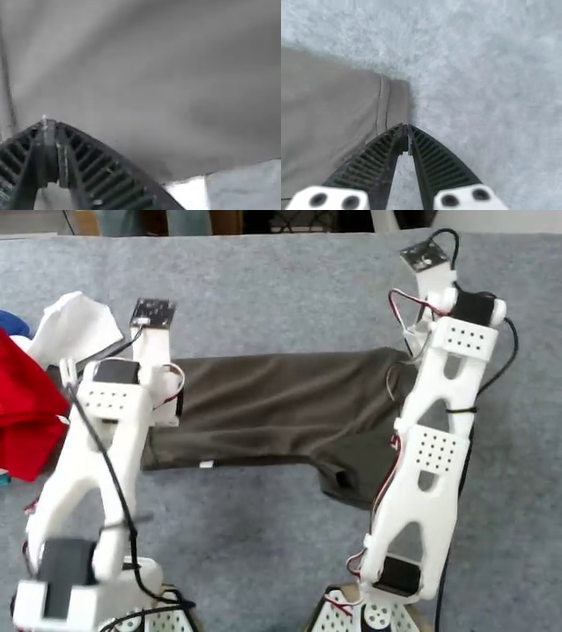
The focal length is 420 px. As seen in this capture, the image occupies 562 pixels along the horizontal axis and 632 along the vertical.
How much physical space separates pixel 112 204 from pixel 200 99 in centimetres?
10.7

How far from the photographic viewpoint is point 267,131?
201 millimetres

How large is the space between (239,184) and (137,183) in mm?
118

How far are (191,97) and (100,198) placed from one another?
105 millimetres

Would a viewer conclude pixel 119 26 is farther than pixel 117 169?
Yes

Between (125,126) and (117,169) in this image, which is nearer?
(117,169)

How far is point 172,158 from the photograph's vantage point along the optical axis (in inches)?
7.74

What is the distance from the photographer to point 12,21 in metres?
0.171

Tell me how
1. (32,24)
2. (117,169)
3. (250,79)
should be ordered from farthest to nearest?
(250,79), (32,24), (117,169)

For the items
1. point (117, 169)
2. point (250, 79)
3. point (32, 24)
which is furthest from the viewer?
point (250, 79)

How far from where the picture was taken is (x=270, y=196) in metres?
0.212

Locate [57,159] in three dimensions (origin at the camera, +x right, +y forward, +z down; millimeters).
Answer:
(-23, 118, 16)

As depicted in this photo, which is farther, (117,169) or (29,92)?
(29,92)

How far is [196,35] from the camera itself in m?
0.185

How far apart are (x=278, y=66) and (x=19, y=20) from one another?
4.49 inches

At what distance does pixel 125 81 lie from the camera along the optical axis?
0.186 m

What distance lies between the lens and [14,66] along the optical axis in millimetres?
177

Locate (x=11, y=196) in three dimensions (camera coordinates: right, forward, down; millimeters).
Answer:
(-29, 94, 21)

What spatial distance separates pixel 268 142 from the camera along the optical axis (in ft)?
0.666

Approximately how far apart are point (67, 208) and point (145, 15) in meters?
0.092

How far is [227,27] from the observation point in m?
0.186

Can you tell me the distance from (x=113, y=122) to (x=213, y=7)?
66 millimetres

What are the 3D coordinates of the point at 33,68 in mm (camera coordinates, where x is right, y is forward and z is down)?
(-46, 178, -16)
